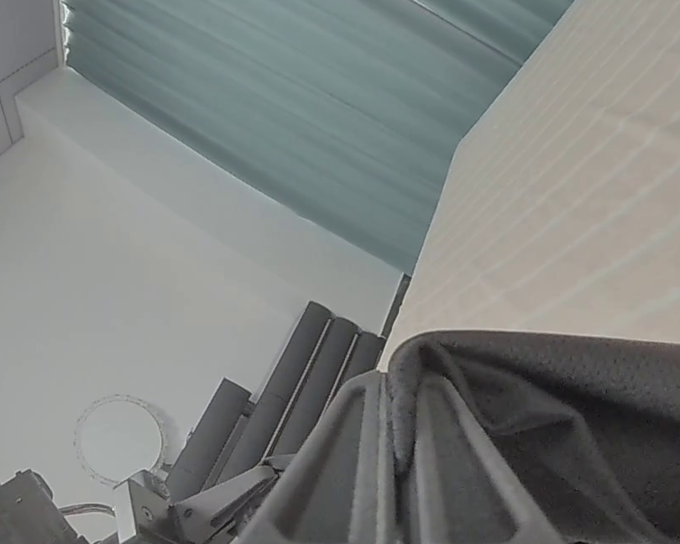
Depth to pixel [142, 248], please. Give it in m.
2.68 metres.
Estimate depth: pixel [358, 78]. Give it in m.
1.89 metres.
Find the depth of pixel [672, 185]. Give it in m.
0.38 metres.
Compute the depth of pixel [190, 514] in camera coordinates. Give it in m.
0.27 metres.
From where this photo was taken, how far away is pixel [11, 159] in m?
2.58 metres.
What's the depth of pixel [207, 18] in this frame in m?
1.91 metres.
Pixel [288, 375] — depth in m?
2.43 metres.
